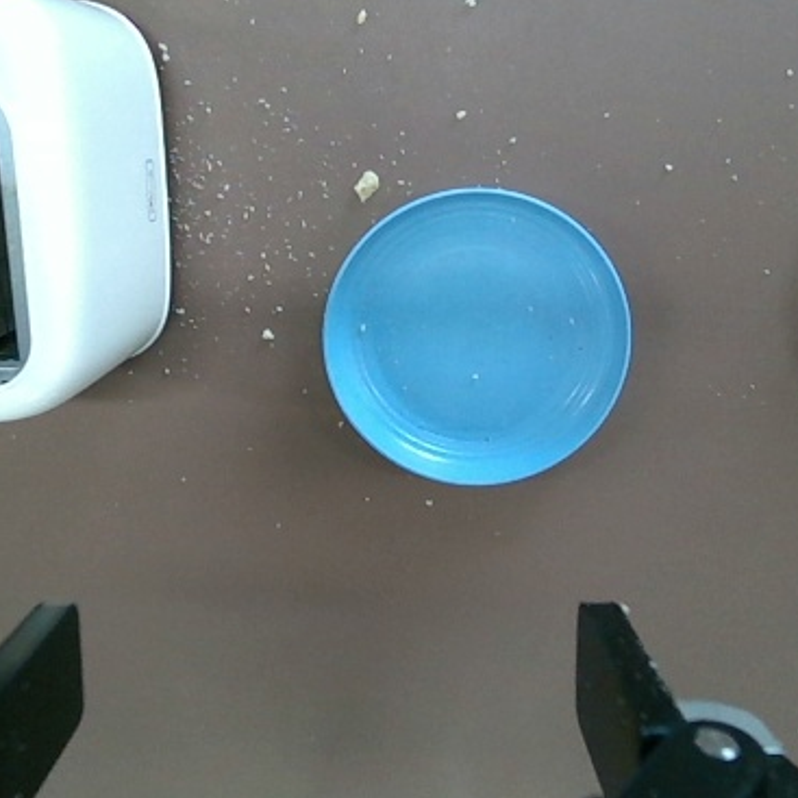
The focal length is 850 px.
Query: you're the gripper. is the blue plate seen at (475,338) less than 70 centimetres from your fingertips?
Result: Yes.
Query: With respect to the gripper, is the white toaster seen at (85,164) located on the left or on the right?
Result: left
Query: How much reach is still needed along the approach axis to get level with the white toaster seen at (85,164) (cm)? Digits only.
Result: 27
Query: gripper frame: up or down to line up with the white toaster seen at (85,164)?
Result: up
